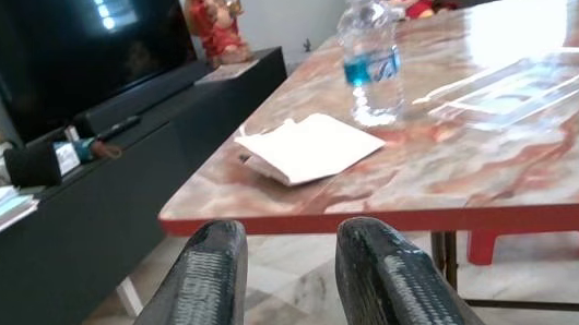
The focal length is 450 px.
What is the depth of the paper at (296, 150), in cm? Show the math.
True span ≈ 11.2 cm
Opposite edges: (247, 165), (363, 131)
Span in pixels = √((363 - 247)² + (165 - 131)²) = 121 px
Depth = focal length · true span / span in pixels = 450 · 11.2 / 121 = 41.7 cm
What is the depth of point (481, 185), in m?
0.311
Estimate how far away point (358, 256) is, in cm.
8.2
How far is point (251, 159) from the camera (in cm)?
41.7
